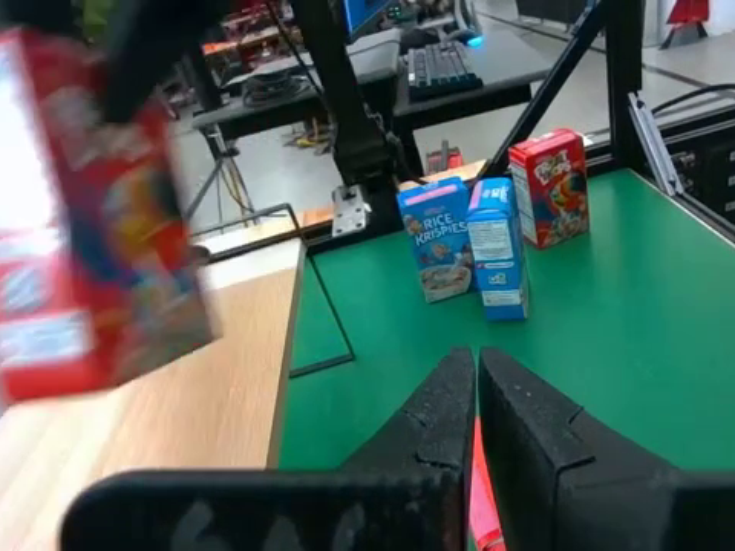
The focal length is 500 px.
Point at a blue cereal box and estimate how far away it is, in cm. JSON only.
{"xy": [492, 215], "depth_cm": 44.0}
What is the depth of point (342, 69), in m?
0.565
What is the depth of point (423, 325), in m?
0.533
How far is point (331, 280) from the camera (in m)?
0.655
